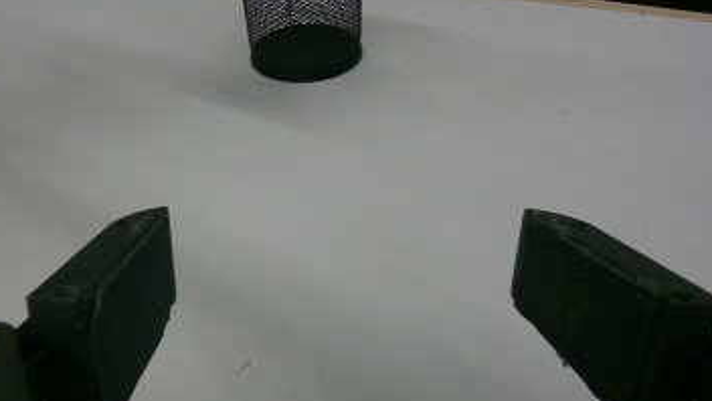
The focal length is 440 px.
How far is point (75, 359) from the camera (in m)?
0.062
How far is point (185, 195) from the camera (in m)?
0.226
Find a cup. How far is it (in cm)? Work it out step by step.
Pixel: (300, 13)
Endpoints: (247, 22), (361, 22)
Size in the image = 361 − 247 = 114 px
Real size ≈ 7.5 cm
Distance = focal length × real size ÷ size in the image = 440 × 7.5 ÷ 114 = 28.9 cm
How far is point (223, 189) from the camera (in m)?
0.228
